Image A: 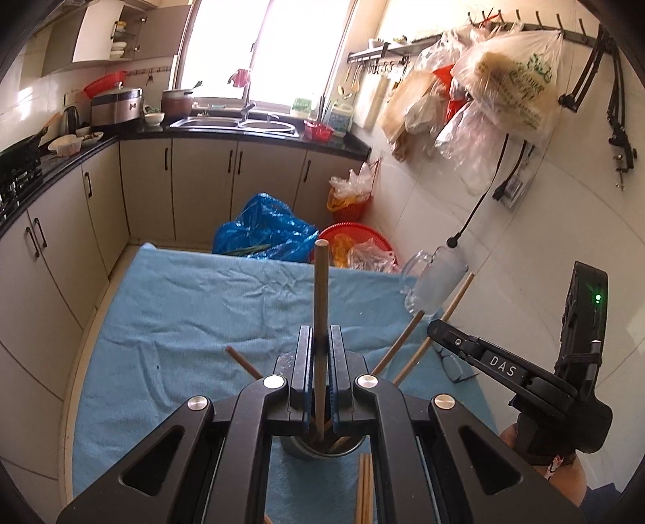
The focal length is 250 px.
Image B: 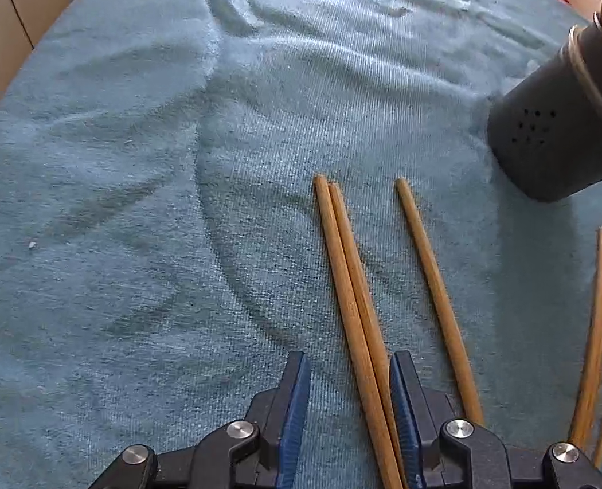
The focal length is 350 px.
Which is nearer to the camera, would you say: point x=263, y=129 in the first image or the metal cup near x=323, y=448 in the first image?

The metal cup near x=323, y=448 in the first image

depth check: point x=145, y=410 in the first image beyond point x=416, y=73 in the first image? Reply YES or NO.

NO

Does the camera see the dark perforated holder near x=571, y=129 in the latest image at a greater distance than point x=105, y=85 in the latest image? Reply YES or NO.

NO

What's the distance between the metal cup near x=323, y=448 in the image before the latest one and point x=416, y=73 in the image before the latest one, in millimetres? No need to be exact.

Approx. 1054 millimetres

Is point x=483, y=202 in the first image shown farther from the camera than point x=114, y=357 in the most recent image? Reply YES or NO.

YES

